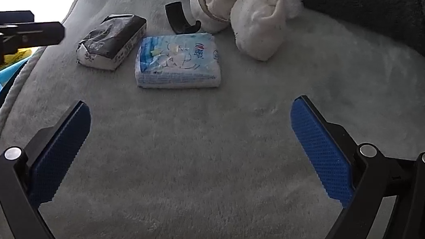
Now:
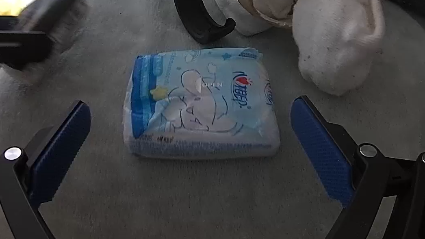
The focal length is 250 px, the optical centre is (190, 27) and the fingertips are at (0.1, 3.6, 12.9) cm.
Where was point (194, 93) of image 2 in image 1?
[174, 52]
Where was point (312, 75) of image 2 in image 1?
[241, 44]
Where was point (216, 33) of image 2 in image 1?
[189, 28]
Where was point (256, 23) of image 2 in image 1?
[215, 24]
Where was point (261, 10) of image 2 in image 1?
[215, 14]
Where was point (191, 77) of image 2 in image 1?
[173, 45]
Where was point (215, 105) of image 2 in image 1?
[184, 56]
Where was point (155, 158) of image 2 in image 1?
[151, 87]
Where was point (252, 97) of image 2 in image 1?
[205, 54]
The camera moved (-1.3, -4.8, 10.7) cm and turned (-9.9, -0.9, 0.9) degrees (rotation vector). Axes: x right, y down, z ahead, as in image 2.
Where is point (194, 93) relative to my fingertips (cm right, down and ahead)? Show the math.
Same point in image 1: (174, 52)
Lens distortion: small
With the camera's turn undone = (174, 52) rotated by (9.9, 0.9, -0.9) degrees = (178, 9)
Shift in y = 9 − 93 = -84 px
Pixels from centre = 9 − 27 = -18 px
Depth = (focal length × move down − pixels from centre × move ahead) / shift = (250 × (-4.8) − (-18) × 10.7) / (-84) = (-1200 − (-192.6)) / (-84) = -1007.4 / (-84) = 12.0 cm
Right of the camera = (x − centre x) × depth / focal length = (194 − 190) × 12.0 / 250 = 0.2 cm
Down from the camera = (y − centre y) × depth / focal length = (93 − 27) × 12.0 / 250 = 3.2 cm
From the fingertips = (right, down, depth) − fingertips = (0.2, 3.2, 12.0) − (0.1, 3.6, 12.9) = (0.1, -0.4, -0.9) cm
Between the fingers? yes
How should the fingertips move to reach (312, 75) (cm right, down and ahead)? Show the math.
Same point in image 1: (241, 44)
Lens distortion: large, but it mostly cancels out here
With the camera's turn undone = (241, 44) rotated by (9.9, 0.9, -0.9) degrees = (245, 0)
Shift in y = 0 − 75 = -75 px
Pixels from centre = 0 − 27 = -27 px
Depth = (focal length × move down − pixels from centre × move ahead) / shift = (250 × (-4.8) − (-27) × 10.7) / (-75) = (-1200 − (-288.9)) / (-75) = -911.1 / (-75) = 12.1 cm
Right of the camera ≈ 6.6 cm
Down from the camera ≈ 2.5 cm
From the fingertips = (right, down, depth) − fingertips = (6.6, 2.5, 12.1) − (0.1, 3.6, 12.9) = (6.5, -1.1, -0.8) cm
Between the fingers? no
